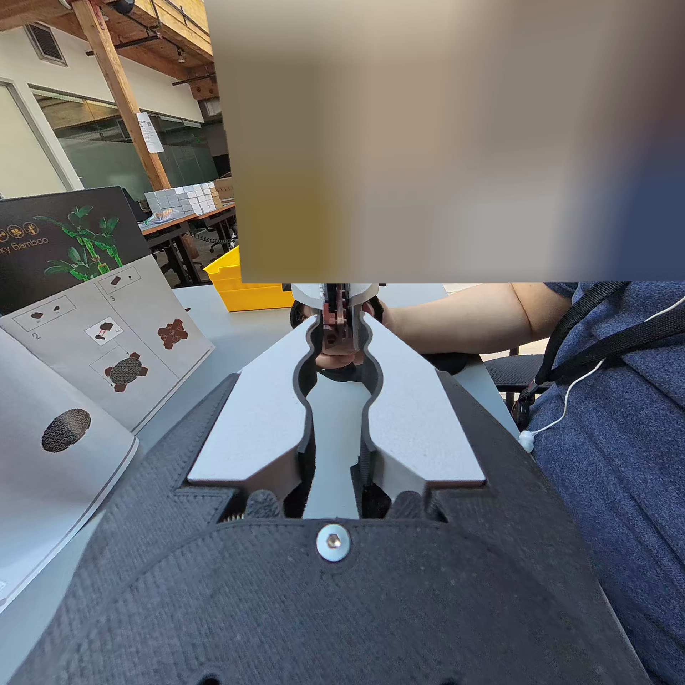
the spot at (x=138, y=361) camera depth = 0.386 metres
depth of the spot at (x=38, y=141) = 3.827 metres
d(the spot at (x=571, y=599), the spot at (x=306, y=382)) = 0.080 metres
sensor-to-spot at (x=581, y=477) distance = 0.213 metres
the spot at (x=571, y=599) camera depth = 0.047 metres
